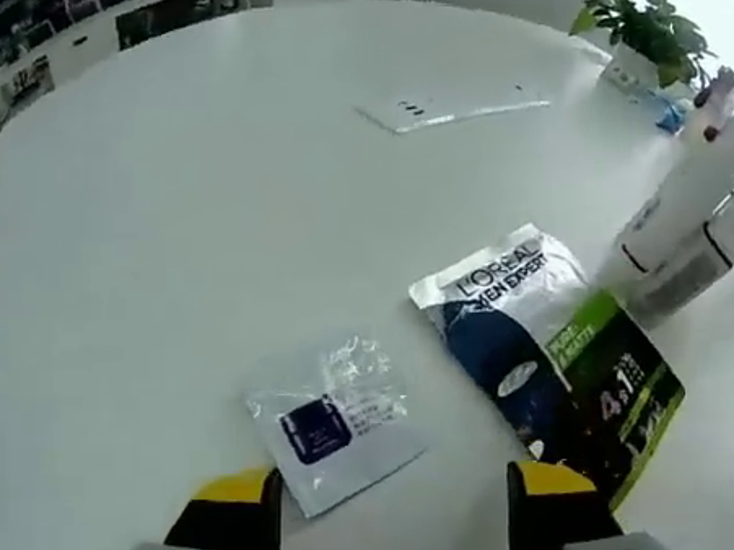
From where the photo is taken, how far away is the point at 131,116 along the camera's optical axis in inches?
10.35

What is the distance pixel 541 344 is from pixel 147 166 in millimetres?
287

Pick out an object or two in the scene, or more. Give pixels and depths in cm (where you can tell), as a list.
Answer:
- flat white card [453, 108]: 29.5 cm
- small clear sachet [336, 420]
- round white table [147, 226]: 18.2 cm
- potted plant [648, 28]
- larger dark blue-and-green pouch [550, 355]: 15.0 cm
- white tube [692, 184]

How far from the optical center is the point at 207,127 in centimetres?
24.5

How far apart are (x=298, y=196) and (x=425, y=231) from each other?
79 mm

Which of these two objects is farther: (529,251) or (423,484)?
(529,251)

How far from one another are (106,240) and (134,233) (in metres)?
0.023

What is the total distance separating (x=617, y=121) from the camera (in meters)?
0.405

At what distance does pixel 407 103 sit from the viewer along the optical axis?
0.947ft

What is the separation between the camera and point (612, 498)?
107mm

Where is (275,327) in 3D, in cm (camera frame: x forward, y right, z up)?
(15.3, -4.2, -2.4)

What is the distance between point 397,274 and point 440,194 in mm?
73

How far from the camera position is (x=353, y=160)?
0.746ft

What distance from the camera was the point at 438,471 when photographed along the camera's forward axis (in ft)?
0.402

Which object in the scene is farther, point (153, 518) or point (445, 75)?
point (445, 75)

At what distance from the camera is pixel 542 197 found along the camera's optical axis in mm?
232

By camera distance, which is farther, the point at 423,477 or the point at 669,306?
the point at 669,306

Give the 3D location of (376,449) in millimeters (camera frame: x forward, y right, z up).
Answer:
(126, 3, -70)
